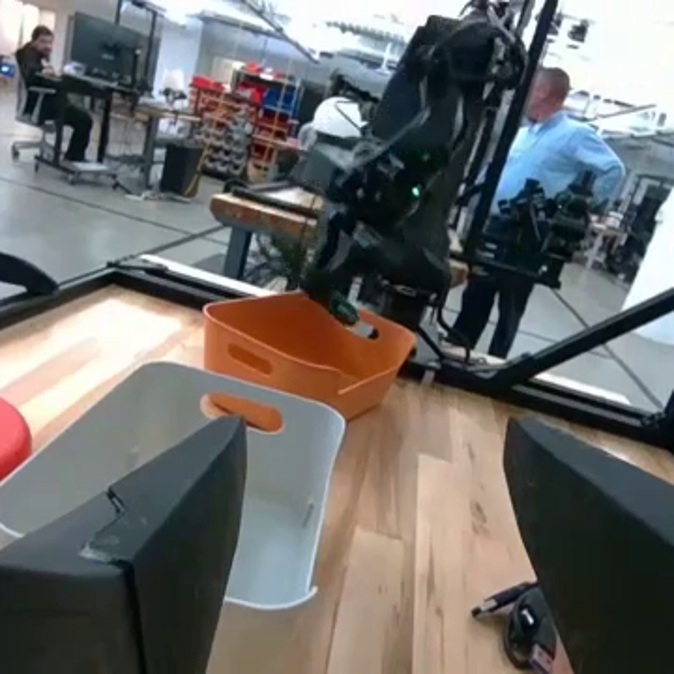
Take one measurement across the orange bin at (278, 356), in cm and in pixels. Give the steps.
True size ≈ 19.1 cm
Edge pixels: (205, 311), (394, 377)
Apparent size = √((394 - 205)² + (377 - 311)²) = 200 px
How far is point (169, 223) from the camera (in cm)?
450.3
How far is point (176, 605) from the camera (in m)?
0.072
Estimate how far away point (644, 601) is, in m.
0.067
